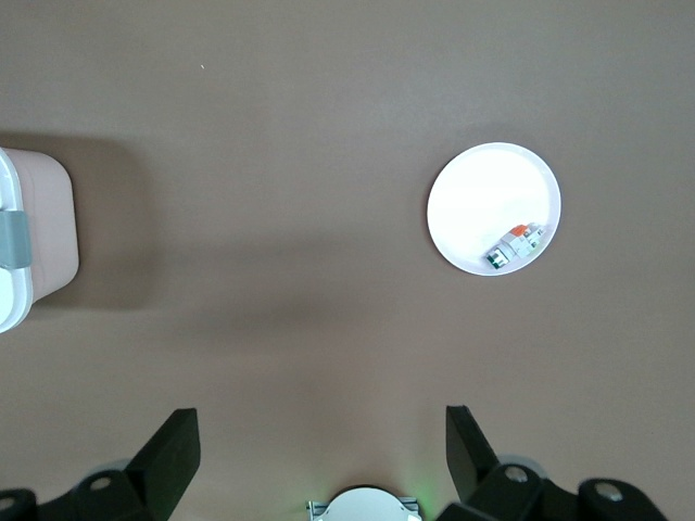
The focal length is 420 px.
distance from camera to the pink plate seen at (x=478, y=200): 591 mm
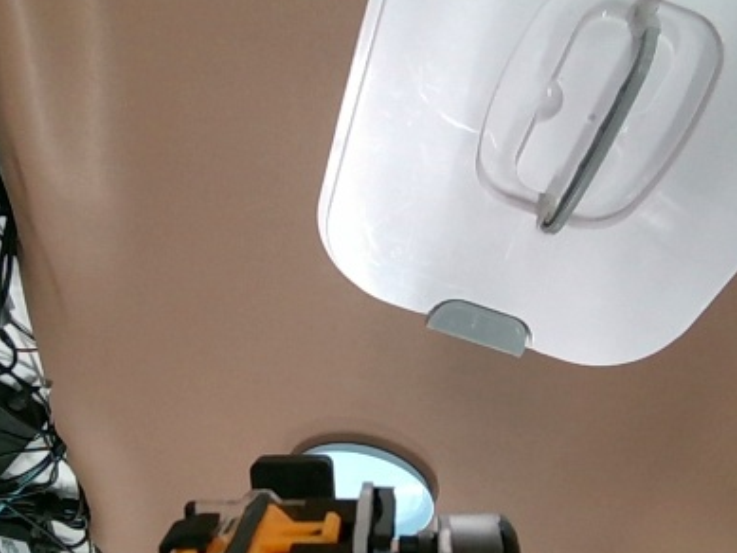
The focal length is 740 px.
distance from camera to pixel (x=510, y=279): 432 mm
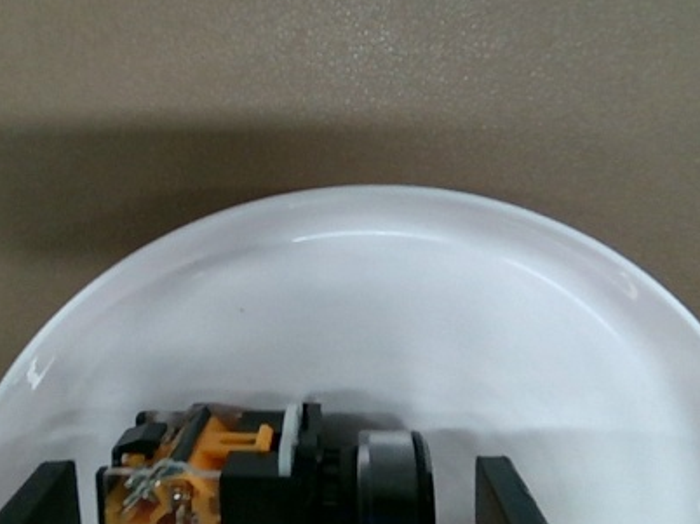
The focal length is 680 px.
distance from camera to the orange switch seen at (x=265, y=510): 135 mm
